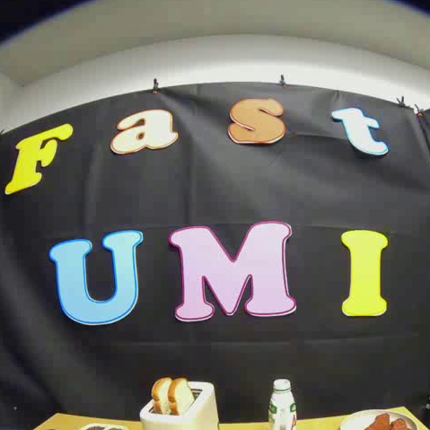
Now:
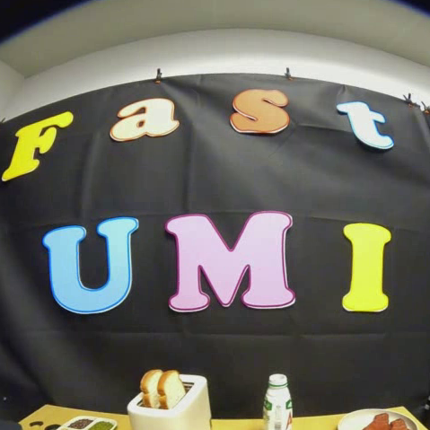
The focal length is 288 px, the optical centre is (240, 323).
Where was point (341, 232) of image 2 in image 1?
[339, 239]
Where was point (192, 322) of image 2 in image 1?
[198, 331]
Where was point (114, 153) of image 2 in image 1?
[115, 166]
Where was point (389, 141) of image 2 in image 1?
[383, 147]
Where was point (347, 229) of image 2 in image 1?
[345, 236]
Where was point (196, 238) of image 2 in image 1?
[199, 249]
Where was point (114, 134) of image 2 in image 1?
[114, 146]
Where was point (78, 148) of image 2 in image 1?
[79, 161]
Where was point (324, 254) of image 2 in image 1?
[323, 261]
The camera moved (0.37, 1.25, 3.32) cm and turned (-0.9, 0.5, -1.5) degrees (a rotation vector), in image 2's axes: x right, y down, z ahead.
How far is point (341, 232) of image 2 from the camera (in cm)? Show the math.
Match in image 1: (339, 239)
Lens distortion: too large to triangulate
Depth by eye ≈ 81.8 cm
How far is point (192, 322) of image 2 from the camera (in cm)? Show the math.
Match in image 1: (198, 331)
Lens distortion: small
With the camera's turn undone = (198, 331) rotated by (0.9, -0.5, 1.5) degrees = (195, 325)
Disparity in x = 195 − 192 = 3 px, too small to triangulate
Depth by eye ≈ 82.4 cm
